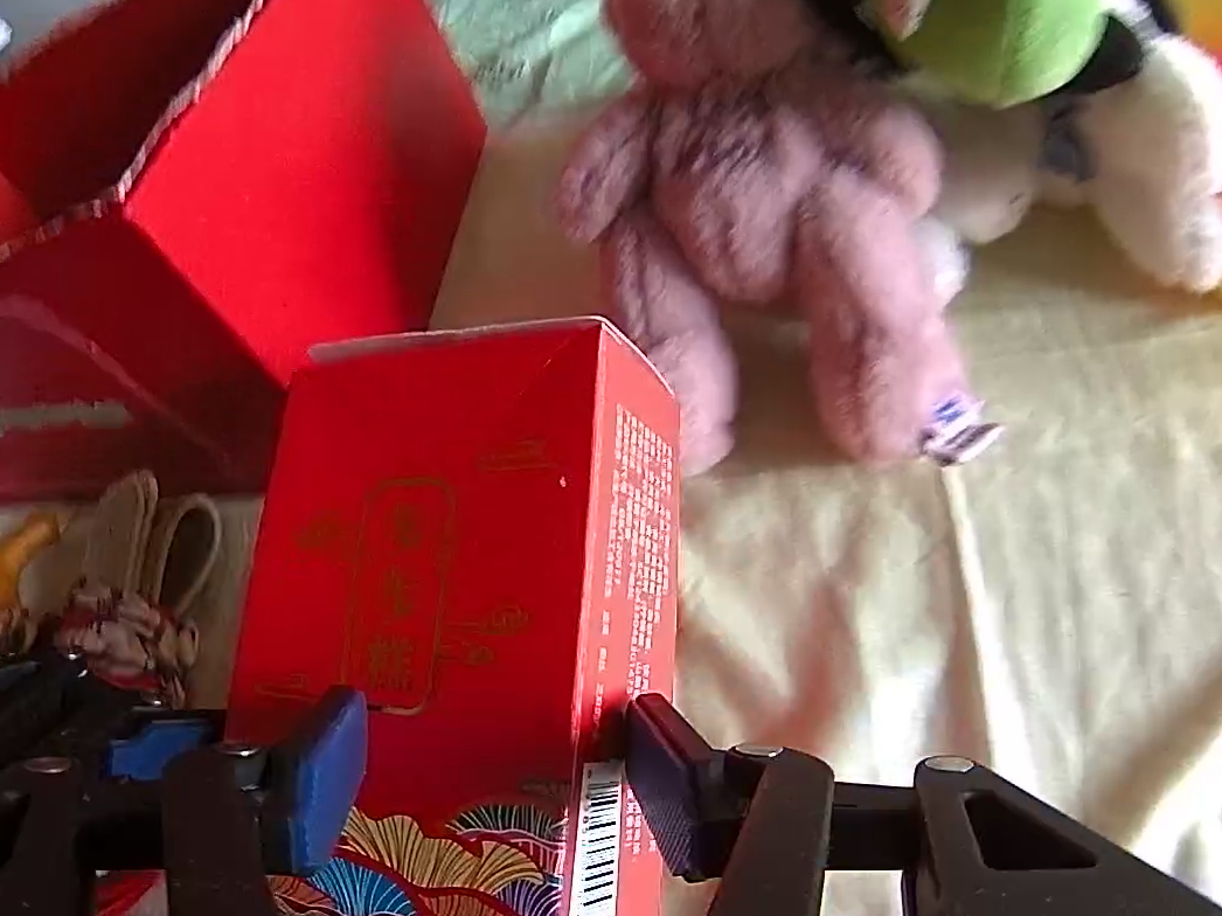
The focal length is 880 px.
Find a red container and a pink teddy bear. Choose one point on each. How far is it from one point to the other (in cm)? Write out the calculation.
Red container: pixel (469, 541), depth ≈ 13.0 cm
Pink teddy bear: pixel (761, 172), depth ≈ 18.7 cm
Offset in the image plane ≈ 10.5 cm
Depth offset = 18.7 - 13.0 = 5.7 cm
Total distance = √(offset in the image plane² + depth offset²) = √(10.5² + 5.7²) = 11.9 cm
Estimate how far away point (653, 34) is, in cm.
19.3
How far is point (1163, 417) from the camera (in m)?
0.178
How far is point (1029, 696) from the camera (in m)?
0.162
